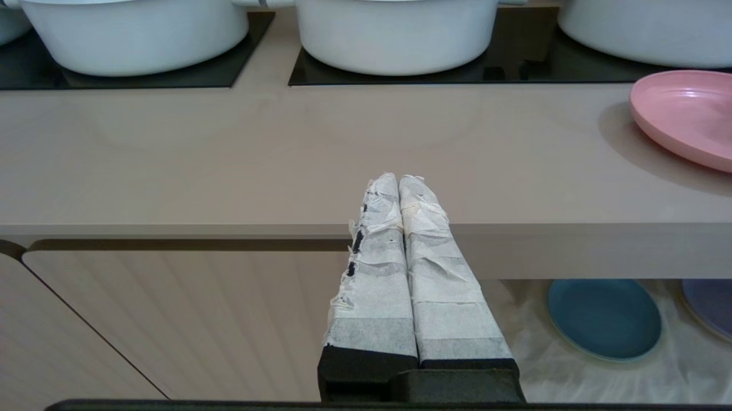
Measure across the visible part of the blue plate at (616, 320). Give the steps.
Actual size ≈ 18.8 cm
Opposite edges: (552, 320), (661, 320)
Size in pixels = 661 − 552 = 109 px
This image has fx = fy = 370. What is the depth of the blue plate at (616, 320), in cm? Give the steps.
Depth = focal length × actual size / size in pixels = 370 × 18.8 / 109 = 63.8 cm
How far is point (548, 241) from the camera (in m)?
0.316
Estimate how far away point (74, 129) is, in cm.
41.2
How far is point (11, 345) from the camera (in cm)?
44.6
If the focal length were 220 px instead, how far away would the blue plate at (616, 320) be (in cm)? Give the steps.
Depth = focal length × actual size / size in pixels = 220 × 18.8 / 109 = 37.9 cm
